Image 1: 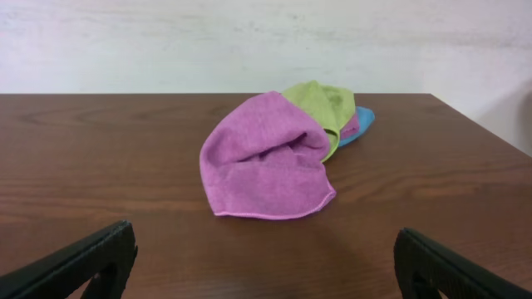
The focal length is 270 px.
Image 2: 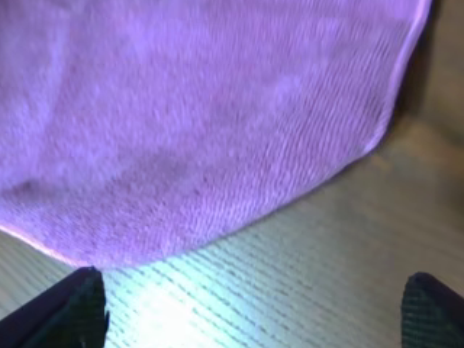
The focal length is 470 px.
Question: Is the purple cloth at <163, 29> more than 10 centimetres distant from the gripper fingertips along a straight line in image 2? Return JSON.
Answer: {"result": true}

